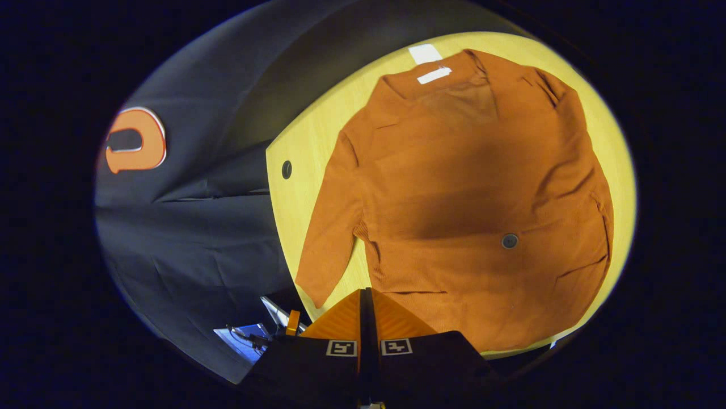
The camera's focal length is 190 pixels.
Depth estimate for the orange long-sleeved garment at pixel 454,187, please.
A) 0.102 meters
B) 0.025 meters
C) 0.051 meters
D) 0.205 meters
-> D
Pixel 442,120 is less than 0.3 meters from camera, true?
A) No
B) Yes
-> B
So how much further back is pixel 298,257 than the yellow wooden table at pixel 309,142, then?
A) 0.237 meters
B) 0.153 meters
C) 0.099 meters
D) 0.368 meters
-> C
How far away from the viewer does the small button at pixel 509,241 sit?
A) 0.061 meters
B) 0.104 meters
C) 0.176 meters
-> C
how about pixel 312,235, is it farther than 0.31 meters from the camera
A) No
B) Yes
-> B
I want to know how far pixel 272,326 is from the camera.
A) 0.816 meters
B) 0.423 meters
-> A
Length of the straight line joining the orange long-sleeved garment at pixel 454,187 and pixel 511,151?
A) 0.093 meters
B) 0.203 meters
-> A
